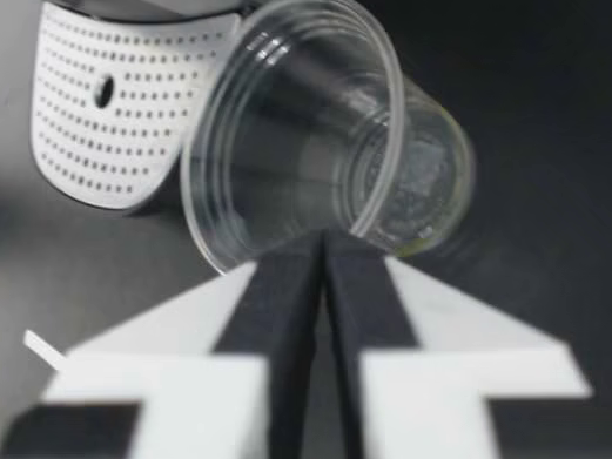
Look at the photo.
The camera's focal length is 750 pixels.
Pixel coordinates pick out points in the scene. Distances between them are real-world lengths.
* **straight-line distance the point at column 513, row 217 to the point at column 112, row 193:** 19.9 cm
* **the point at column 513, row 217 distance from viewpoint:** 24.5 cm
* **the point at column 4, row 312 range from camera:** 48.6 cm
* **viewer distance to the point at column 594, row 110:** 23.3 cm
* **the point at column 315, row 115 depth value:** 27.8 cm
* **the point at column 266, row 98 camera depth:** 26.5 cm
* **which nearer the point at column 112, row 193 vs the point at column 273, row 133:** the point at column 273, row 133
